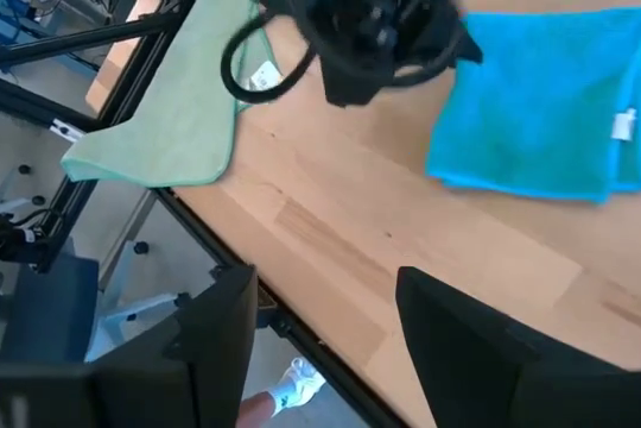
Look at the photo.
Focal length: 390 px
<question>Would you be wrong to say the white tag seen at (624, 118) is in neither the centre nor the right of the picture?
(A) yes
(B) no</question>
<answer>(A) yes</answer>
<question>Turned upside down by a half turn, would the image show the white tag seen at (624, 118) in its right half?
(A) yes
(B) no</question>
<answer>(B) no</answer>
